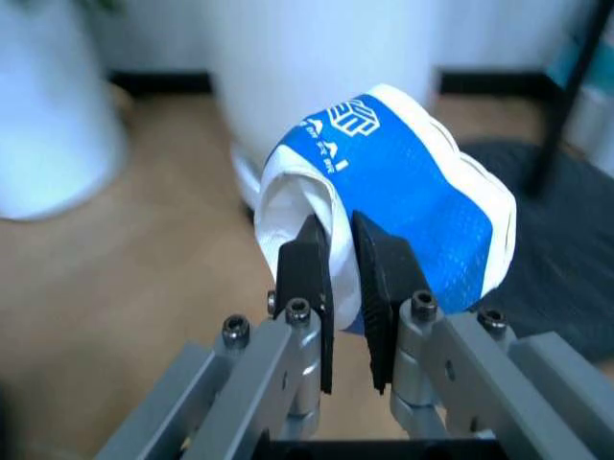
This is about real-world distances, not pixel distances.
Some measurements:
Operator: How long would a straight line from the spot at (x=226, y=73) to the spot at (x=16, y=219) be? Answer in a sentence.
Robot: The segment joining the spot at (x=226, y=73) and the spot at (x=16, y=219) has a length of 676 millimeters.
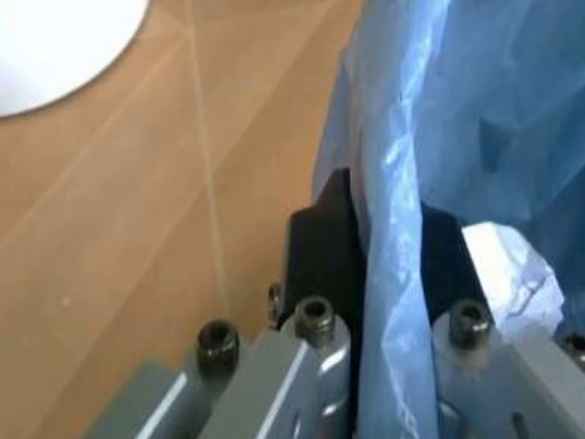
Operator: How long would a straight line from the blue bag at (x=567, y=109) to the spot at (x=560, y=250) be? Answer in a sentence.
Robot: The segment joining the blue bag at (x=567, y=109) and the spot at (x=560, y=250) has a length of 60 millimeters.
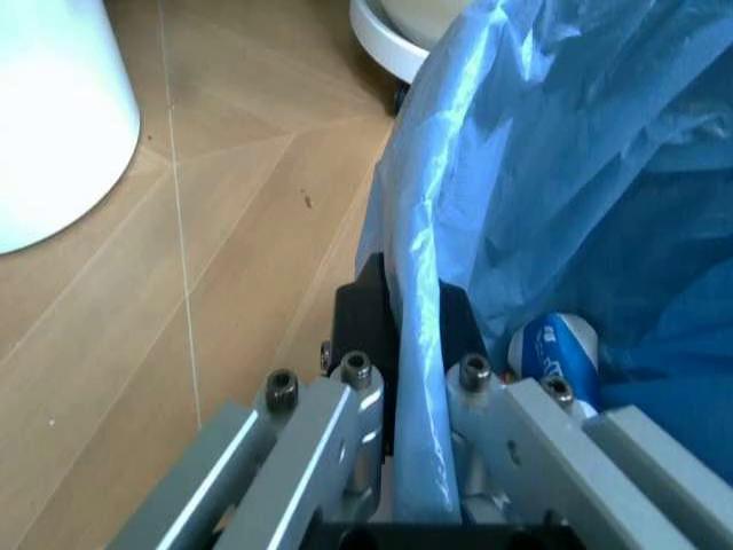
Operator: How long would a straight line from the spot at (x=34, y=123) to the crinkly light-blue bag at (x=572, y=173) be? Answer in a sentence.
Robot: The segment joining the spot at (x=34, y=123) and the crinkly light-blue bag at (x=572, y=173) has a length of 567 millimeters.
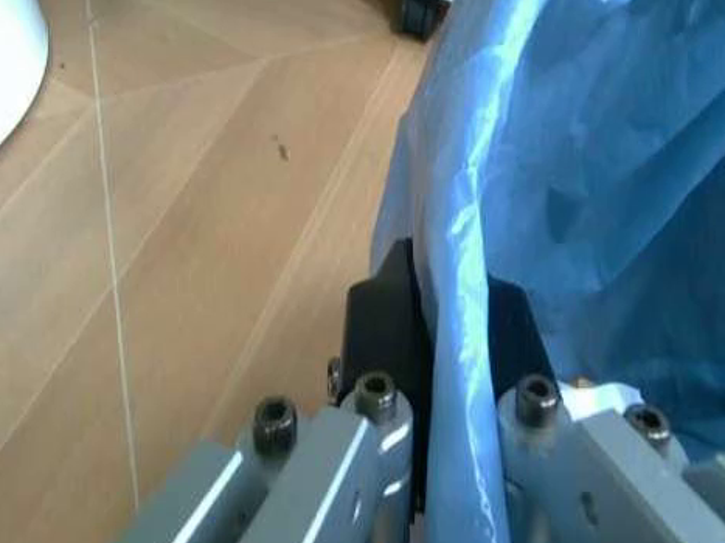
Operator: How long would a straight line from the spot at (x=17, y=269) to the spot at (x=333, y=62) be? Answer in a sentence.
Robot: The segment joining the spot at (x=17, y=269) and the spot at (x=333, y=62) has a length of 390 millimeters.
